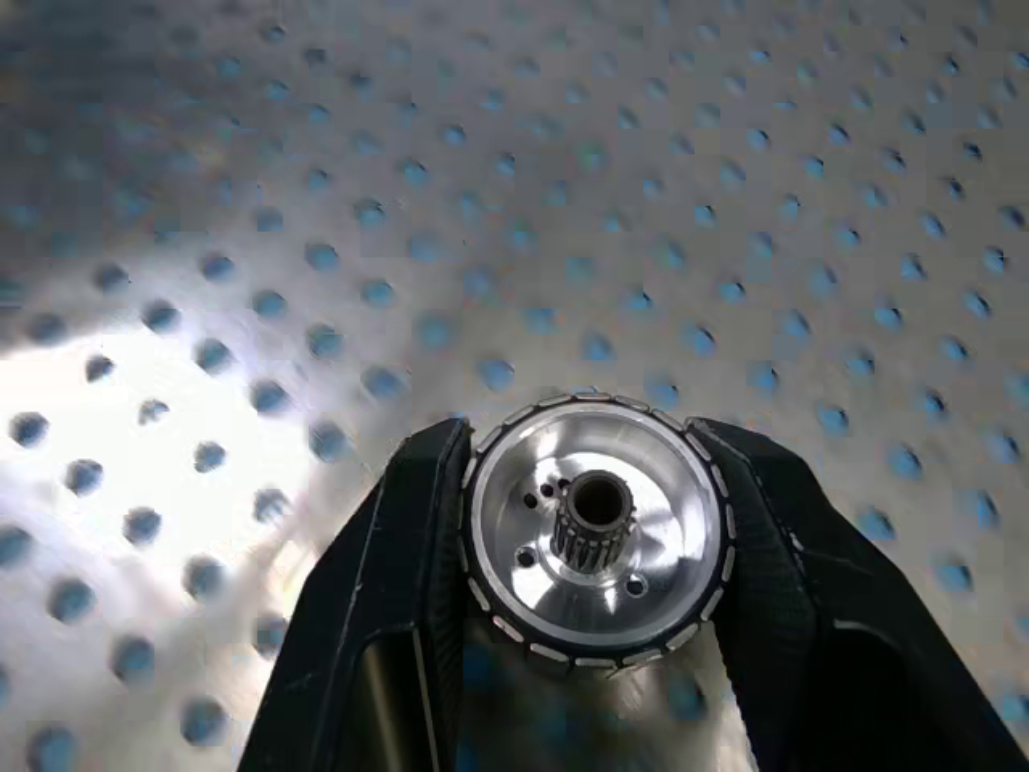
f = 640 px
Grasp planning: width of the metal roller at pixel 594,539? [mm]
34 mm.
